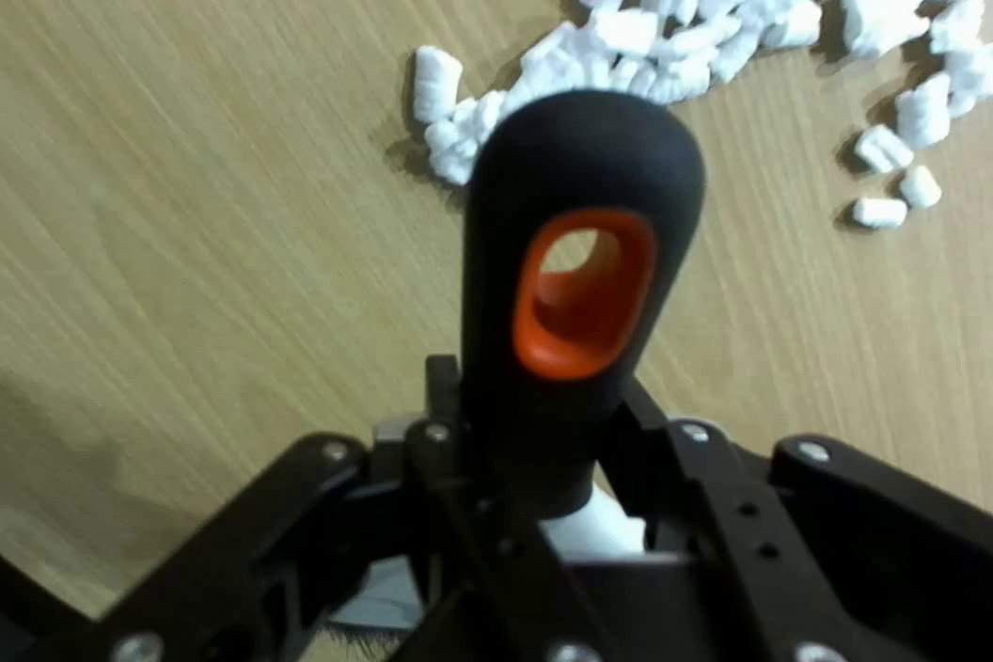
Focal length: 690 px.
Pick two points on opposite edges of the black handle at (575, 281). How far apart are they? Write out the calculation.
Actual span: about 3.6 cm
Opposite edges: (465, 233), (656, 316)
Span in pixels = sqrt((656 - 465)^2 + (316 - 233)^2) = 208 px
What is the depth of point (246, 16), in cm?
28.5
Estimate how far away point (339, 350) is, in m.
0.361
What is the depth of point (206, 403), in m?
0.367
